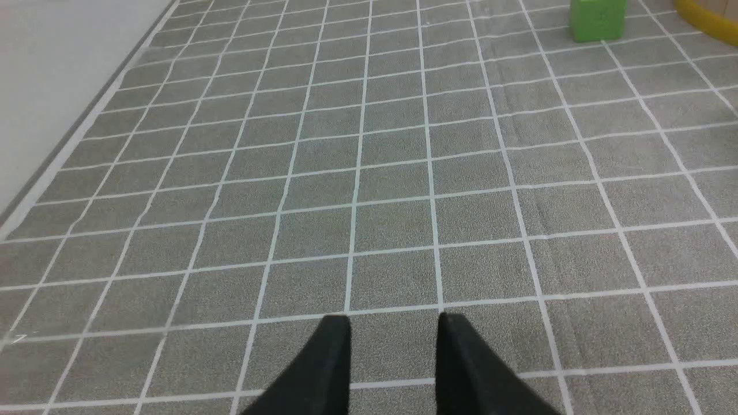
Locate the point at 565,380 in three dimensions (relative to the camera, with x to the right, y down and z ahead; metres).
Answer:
(0.083, 0.072, 0.225)

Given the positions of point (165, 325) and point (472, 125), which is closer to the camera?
point (165, 325)

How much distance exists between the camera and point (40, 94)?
446 millimetres

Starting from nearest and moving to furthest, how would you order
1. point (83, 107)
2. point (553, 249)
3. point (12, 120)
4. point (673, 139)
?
point (553, 249)
point (673, 139)
point (12, 120)
point (83, 107)

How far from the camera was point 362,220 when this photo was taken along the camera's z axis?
1.040ft

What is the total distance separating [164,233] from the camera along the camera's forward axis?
338 mm

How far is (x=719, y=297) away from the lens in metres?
0.241

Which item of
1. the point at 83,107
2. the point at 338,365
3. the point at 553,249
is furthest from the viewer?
the point at 83,107

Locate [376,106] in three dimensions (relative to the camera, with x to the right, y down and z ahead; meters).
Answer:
(0.003, -0.084, 0.407)

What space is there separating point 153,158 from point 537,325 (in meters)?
0.309

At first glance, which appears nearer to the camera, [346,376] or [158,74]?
[346,376]

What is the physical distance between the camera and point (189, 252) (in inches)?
12.67

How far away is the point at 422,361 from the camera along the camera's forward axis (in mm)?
242

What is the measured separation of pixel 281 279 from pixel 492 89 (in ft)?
0.724

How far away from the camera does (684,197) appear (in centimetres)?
28.9

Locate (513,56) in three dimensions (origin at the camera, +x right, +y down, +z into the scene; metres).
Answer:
(0.115, -0.129, 0.427)

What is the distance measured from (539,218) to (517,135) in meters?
0.080

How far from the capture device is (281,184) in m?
0.355

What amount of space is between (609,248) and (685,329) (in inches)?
2.13

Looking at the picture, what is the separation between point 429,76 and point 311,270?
8.37 inches

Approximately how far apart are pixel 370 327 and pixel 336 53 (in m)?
0.305

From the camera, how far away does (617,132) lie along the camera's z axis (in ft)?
1.107

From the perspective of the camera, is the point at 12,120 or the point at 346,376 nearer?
the point at 346,376
